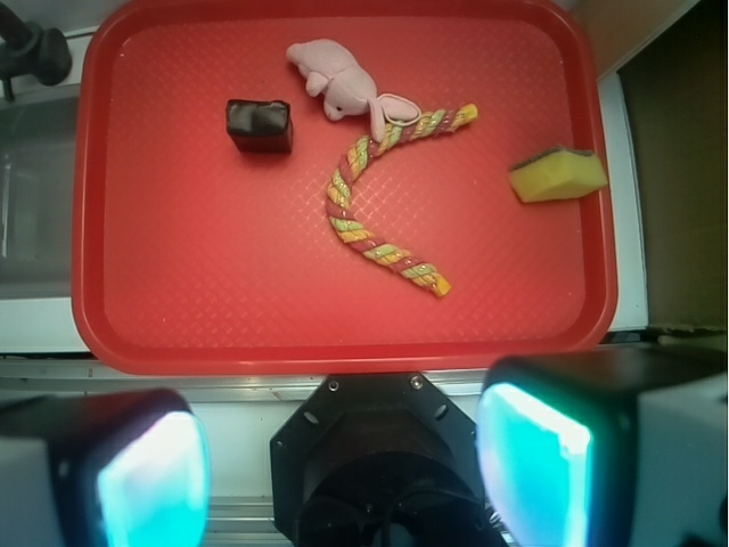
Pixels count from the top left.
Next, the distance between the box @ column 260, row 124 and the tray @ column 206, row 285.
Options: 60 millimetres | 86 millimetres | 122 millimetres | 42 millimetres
122 millimetres
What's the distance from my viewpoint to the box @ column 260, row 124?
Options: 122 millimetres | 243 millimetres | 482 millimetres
243 millimetres
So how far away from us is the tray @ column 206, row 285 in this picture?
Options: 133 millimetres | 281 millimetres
281 millimetres
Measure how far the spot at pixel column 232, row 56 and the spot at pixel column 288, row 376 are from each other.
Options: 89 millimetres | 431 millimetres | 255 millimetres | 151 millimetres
255 millimetres
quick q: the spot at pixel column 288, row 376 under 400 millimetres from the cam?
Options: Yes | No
Yes
